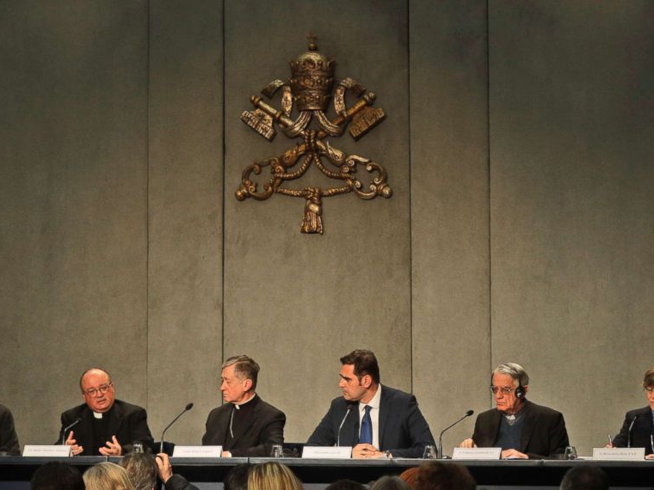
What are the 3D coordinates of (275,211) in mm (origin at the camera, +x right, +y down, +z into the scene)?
(-319, -206, 14576)

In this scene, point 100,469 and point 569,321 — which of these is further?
point 569,321

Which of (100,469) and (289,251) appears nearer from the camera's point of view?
(100,469)

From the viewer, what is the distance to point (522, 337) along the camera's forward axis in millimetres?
14008

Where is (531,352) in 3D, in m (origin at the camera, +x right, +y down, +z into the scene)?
(1.22, 0.64, 13.98)

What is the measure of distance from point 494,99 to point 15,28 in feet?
10.3

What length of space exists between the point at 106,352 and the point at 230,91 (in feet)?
5.90

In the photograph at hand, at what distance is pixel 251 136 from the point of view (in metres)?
14.6

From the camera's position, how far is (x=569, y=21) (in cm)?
1419

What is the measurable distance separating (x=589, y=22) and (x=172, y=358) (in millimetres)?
3275

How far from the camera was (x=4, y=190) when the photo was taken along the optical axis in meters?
14.8

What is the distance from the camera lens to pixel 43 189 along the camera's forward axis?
14809 mm

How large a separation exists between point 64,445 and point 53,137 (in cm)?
396

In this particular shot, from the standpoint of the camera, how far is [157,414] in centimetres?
1442

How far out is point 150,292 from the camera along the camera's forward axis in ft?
47.8

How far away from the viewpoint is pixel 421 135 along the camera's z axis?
14.3 metres

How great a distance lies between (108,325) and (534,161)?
112 inches

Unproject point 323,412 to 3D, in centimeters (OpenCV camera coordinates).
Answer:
(-2, 102, 1433)

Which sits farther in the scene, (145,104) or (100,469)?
(145,104)

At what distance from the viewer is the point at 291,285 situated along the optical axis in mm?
14491

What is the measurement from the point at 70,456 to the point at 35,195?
164 inches
